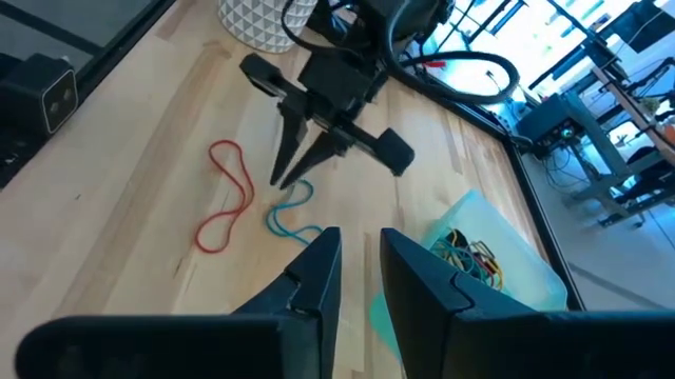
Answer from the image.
what is distance of the spot at pixel <178, 150> to the camera
Give it in centimetres. Round it. Digits only.
Answer: 34
Depth difference? the spot at pixel <634, 34> vs. the spot at pixel <610, 291>. Give it in centimetres. Round it. Digits only.
Answer: 66
Could you estimate how far the spot at pixel <390, 19> is from the camera (centimetres)? Round it. Digits only.
Answer: 26
